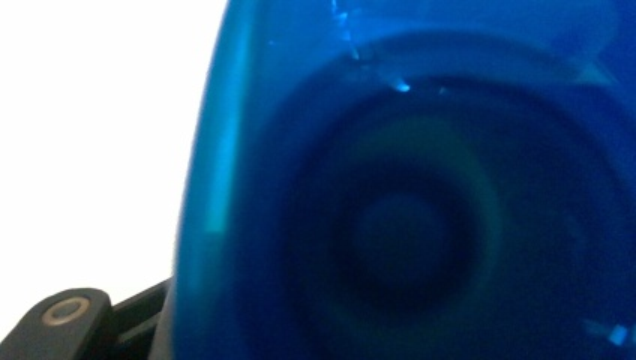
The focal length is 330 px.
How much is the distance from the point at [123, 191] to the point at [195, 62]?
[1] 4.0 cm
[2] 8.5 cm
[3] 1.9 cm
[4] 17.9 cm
[2] 8.5 cm
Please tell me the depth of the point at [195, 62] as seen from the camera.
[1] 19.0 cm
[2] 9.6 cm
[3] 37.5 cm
[1] 19.0 cm
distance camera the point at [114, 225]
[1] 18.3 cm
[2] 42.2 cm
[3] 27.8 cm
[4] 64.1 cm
[1] 18.3 cm
